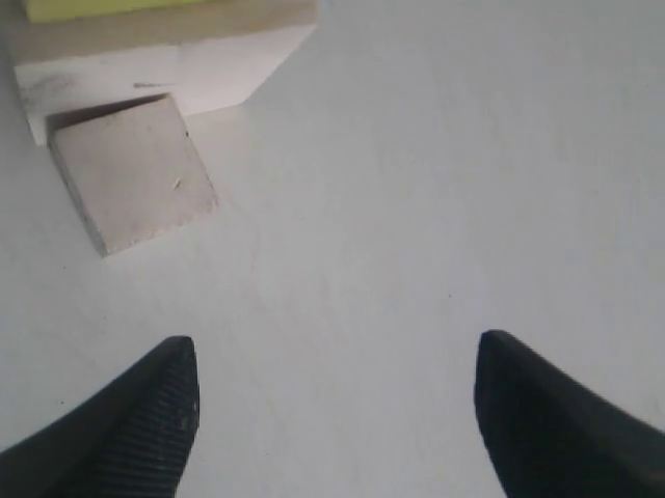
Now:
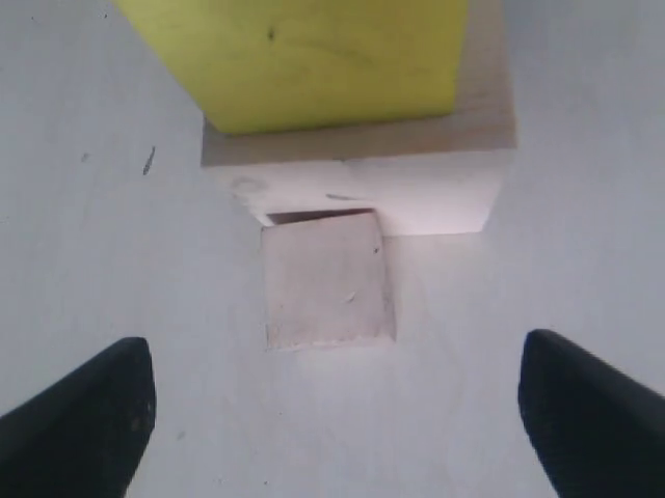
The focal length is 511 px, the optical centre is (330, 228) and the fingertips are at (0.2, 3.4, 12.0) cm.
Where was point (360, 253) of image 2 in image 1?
[172, 139]
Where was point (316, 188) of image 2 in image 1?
[127, 78]
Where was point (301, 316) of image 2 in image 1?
[132, 214]
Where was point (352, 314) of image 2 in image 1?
[182, 198]
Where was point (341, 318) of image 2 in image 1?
[172, 204]
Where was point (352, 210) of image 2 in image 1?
[148, 97]
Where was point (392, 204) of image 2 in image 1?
[188, 87]
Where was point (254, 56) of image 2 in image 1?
out of view
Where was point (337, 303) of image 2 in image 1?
[164, 192]
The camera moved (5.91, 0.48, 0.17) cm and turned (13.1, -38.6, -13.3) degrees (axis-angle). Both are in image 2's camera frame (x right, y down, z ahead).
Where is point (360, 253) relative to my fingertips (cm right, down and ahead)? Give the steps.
Match in image 1: (172, 139)
Lens distortion: small
Corrected for the turn = (172, 139) rotated by (-13.1, 38.6, 13.3) degrees = (540, 267)
Disparity in x = 540 - 360 = 180 px
Pixels from centre = 540 - 330 = 210 px
Depth = (focal length · move right - pixels from centre · move ahead) / disparity = (511 · 5.91 - 210 · 0.17) / 180 = (3020.01 - 35.7) / 180 = 2984.31 / 180 = 16.6 cm
Right of the camera = (x - centre x) · depth / focal length = (360 - 330) · 16.6 / 511 = 1.0 cm
Down from the camera = (y - centre y) · depth / focal length = (253 - 228) · 16.6 / 511 = 0.8 cm
From the fingertips = (right, down, depth) - fingertips = (1.0, 0.8, 16.6) - (0.2, 3.4, 12.0) = (0.8, -2.6, 4.6) cm
Would the fingertips close on that exact spot? no
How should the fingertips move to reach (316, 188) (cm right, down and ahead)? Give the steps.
Match in image 1: (127, 78)
Lens distortion: small
Corrected for the turn = (127, 78) rotated by (-13.1, 38.6, 13.3) degrees = (510, 203)
Disparity in x = 510 - 316 = 194 px
Pixels from centre = 510 - 330 = 180 px
Depth = (focal length · move right - pixels from centre · move ahead) / disparity = (511 · 5.91 - 180 · 0.17) / 194 = (3020.01 - 30.6) / 194 = 2989.41 / 194 = 15.4 cm
Right of the camera = (x - centre x) · depth / focal length = (316 - 330) · 15.4 / 511 = -0.4 cm
Down from the camera = (y - centre y) · depth / focal length = (188 - 228) · 15.4 / 511 = -1.2 cm
From the fingertips = (right, down, depth) - fingertips = (-0.4, -1.2, 15.4) - (0.2, 3.4, 12.0) = (-0.6, -4.6, 3.4) cm
Would the fingertips close on that exact spot? no
